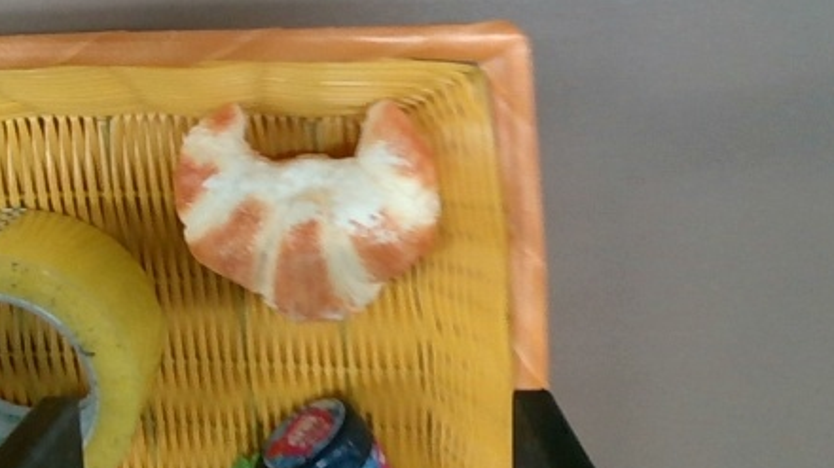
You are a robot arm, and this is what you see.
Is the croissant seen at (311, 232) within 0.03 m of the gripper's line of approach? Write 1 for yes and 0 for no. 1
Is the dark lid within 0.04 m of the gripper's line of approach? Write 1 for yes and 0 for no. 0
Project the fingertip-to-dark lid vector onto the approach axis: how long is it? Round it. Still 0.12 m.
